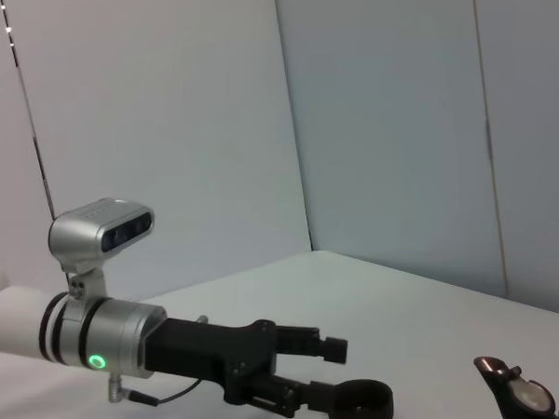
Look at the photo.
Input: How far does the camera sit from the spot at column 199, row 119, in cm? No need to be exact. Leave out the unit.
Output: 89
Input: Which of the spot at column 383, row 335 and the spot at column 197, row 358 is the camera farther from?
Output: spot at column 383, row 335
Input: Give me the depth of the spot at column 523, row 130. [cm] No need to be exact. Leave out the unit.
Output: 60
